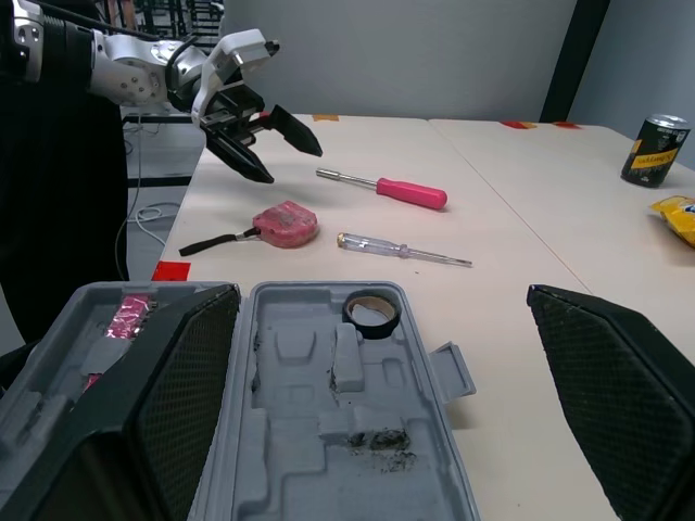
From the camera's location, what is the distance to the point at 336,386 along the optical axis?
26.2 cm

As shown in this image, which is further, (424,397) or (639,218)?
(639,218)

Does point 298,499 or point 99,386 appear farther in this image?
point 298,499

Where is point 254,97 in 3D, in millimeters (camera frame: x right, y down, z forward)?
(-92, -169, 430)

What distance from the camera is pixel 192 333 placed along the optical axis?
0.242 ft

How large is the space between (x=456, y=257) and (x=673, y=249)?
0.256 meters

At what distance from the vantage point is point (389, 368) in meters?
0.278

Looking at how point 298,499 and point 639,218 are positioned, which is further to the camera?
point 639,218

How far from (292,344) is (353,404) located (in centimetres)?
6.4

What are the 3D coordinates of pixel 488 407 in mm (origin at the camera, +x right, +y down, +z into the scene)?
(90, 91, 260)

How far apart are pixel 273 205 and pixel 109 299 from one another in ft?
0.684

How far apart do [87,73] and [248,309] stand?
27.4 centimetres

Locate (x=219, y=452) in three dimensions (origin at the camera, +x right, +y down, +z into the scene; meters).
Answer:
(-0.065, 0.100, 0.219)

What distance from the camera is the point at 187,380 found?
0.071m

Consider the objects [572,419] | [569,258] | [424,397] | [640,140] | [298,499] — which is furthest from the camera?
[640,140]

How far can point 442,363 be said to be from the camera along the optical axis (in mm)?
271

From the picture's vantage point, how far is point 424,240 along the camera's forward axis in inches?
16.93

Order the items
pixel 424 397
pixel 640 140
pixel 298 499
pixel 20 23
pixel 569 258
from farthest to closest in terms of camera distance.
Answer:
pixel 640 140
pixel 569 258
pixel 20 23
pixel 424 397
pixel 298 499

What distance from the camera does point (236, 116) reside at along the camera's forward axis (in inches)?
16.68

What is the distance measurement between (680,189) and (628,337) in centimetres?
69.3

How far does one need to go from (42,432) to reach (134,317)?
0.299 ft

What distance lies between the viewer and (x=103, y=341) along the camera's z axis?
0.900 feet

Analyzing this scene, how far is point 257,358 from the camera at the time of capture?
281 millimetres
